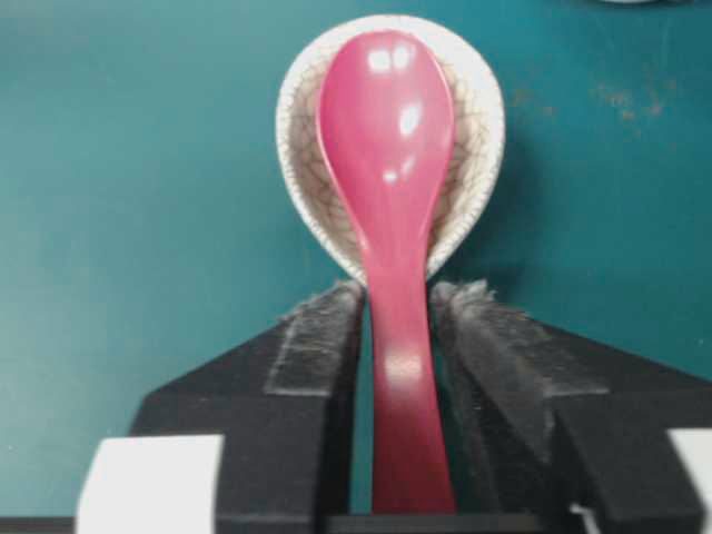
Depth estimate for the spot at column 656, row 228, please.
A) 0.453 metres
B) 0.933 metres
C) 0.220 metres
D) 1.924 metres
C
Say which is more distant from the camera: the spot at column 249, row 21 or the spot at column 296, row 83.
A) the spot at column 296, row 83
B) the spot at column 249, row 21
B
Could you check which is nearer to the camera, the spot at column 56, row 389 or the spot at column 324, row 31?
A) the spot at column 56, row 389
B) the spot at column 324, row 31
A
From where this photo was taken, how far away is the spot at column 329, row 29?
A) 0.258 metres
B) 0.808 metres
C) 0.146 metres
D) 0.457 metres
A
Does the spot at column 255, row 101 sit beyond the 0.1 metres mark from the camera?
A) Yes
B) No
A
